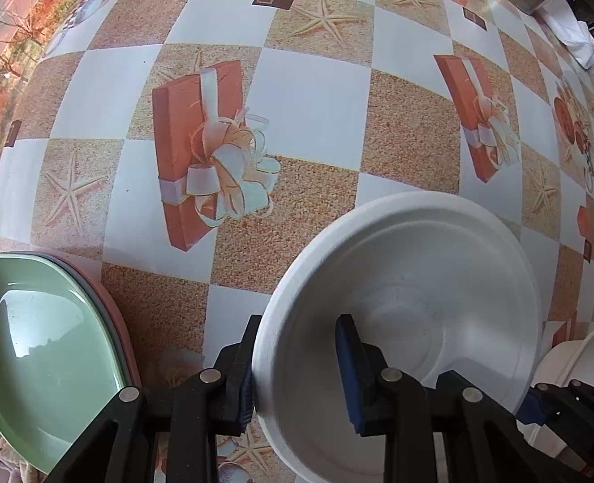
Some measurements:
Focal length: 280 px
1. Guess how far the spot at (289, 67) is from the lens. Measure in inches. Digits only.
4.9
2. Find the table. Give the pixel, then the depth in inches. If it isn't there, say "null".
(299, 82), 4.9 inches
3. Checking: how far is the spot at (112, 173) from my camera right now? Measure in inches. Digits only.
4.6
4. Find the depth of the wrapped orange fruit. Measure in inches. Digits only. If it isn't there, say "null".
null
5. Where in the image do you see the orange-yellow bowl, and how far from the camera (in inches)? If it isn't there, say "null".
null
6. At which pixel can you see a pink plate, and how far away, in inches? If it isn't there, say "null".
(119, 320), 3.9 inches
